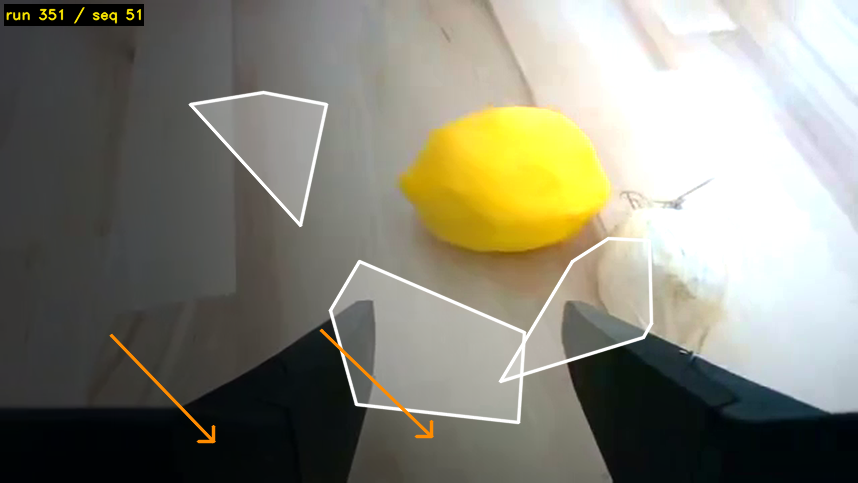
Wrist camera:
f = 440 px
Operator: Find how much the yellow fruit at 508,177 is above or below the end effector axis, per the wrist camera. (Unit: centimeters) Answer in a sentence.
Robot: The yellow fruit at 508,177 is 2.8 centimetres up.
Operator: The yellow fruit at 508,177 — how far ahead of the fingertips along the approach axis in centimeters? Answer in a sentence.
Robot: I'd say 3.6 centimetres.
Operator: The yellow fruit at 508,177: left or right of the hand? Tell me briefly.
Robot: Right, I think.
